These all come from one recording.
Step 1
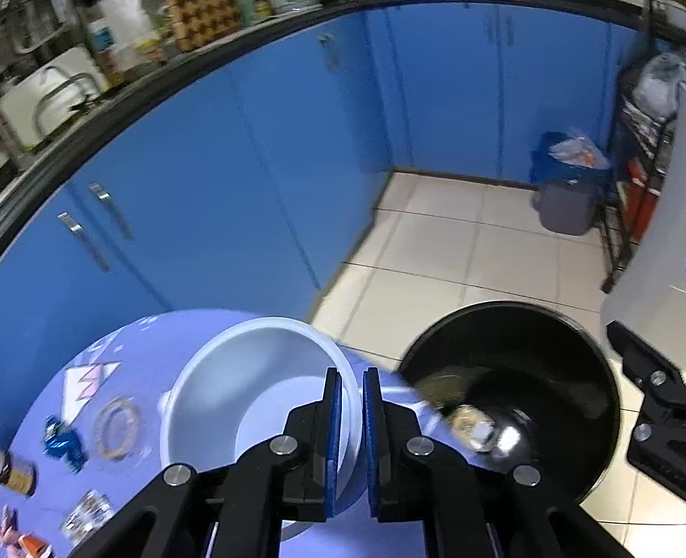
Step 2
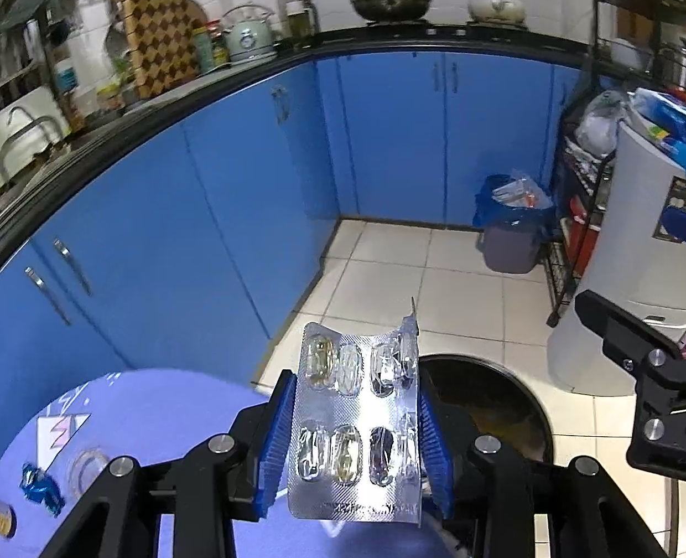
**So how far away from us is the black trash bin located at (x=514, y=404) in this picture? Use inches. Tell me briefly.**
12.8 inches or so.

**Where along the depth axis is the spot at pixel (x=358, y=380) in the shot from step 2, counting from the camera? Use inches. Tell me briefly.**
4.4 inches, roughly.

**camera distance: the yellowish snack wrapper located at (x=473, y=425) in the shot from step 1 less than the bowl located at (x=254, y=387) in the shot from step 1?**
No.

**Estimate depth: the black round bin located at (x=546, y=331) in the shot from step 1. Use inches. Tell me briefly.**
12.0 inches.

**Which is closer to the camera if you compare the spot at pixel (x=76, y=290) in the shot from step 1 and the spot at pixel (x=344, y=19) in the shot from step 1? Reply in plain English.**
Going with the spot at pixel (x=76, y=290) in the shot from step 1.

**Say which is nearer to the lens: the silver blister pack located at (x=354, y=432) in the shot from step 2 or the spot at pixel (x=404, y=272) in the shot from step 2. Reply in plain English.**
Should be the silver blister pack located at (x=354, y=432) in the shot from step 2.

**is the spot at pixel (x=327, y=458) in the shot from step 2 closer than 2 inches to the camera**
No.

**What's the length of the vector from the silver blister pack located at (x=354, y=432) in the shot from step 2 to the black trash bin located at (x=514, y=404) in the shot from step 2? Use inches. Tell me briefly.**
About 11.9 inches apart.

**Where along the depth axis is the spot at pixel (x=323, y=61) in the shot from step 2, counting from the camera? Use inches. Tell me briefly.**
41.3 inches.

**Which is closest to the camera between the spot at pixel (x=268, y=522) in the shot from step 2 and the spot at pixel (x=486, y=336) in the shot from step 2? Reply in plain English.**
The spot at pixel (x=268, y=522) in the shot from step 2, I think.

